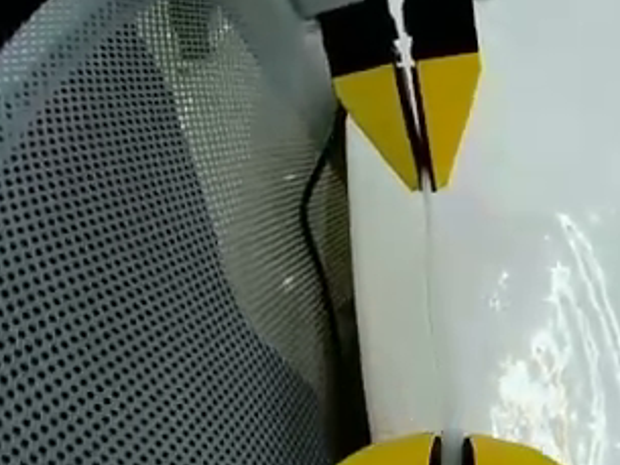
(1) What's the as-the-crow-flies distance from the surface at column 397, row 128 to the surface at column 535, row 427? Answer in a sentence.
Solution: The straight-line distance between the surface at column 397, row 128 and the surface at column 535, row 427 is 135 mm.
(2) Which is at a greater distance from the camera, the surface at column 535, row 427 or the surface at column 314, row 163? Answer in a sentence.
Solution: In terms of distance to the camera, between the surface at column 535, row 427 and the surface at column 314, row 163 the larger belongs to the surface at column 314, row 163.
(3) Of the surface at column 531, row 303 and the surface at column 397, row 128, is the latter farther from the camera?
Solution: No
(4) Which is closer: the surface at column 312, row 104, the surface at column 151, row 303? Answer in a sentence.
Solution: Looking at the surface at column 312, row 104 and the surface at column 151, row 303, what sits nearer the lens is the surface at column 151, row 303.
